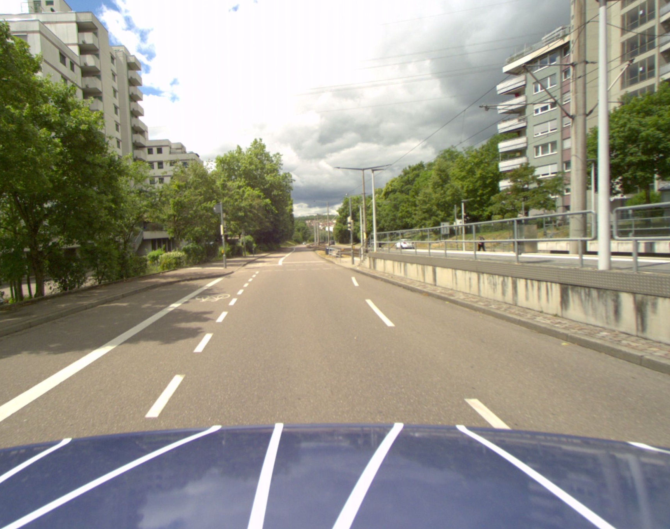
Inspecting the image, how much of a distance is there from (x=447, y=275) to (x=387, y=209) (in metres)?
67.6

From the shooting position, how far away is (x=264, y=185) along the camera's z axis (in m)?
58.0

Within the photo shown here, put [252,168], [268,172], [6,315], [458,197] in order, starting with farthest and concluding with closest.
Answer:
1. [268,172]
2. [252,168]
3. [458,197]
4. [6,315]

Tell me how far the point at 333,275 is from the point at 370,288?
4.49 meters

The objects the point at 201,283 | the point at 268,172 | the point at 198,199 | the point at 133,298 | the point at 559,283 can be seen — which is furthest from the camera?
the point at 268,172

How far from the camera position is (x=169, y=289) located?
13.1 meters

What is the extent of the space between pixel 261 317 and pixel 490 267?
517cm

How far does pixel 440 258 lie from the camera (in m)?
11.6

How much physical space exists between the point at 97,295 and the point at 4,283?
2505mm

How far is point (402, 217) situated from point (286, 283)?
186ft

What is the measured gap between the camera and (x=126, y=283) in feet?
46.4

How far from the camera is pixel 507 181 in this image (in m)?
54.4

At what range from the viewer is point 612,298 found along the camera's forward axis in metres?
5.69

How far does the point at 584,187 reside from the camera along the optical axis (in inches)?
510

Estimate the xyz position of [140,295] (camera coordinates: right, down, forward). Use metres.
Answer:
(-6.82, 1.10, 11.51)

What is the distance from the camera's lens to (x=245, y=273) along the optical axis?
63.5 feet

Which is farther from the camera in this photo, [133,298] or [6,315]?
[133,298]

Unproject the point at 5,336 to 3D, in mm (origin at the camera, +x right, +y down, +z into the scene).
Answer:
(-6176, 1373, 5791)

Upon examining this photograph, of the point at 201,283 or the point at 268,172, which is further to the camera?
the point at 268,172

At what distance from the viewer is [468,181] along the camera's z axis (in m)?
57.4

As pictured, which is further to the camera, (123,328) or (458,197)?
(458,197)

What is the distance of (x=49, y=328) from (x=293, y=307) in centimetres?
552

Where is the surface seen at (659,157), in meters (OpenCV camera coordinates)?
(18.73, -6.40, 23.93)
